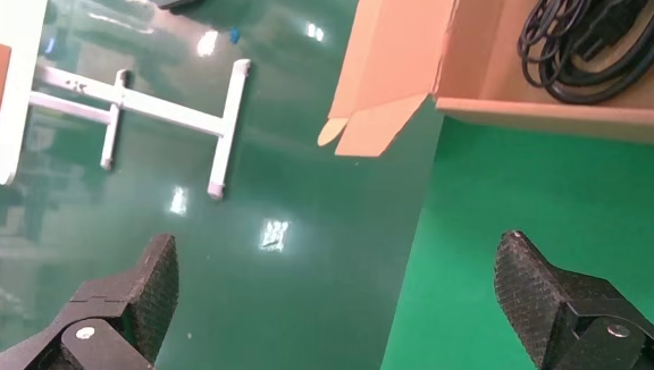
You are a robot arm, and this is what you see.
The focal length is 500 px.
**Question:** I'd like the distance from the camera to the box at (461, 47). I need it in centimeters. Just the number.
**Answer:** 33.6

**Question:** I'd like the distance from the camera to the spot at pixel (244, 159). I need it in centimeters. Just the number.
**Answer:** 127.8

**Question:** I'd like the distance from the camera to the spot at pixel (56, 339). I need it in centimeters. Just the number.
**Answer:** 10.4

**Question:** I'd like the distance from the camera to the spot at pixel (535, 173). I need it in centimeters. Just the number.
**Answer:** 32.9

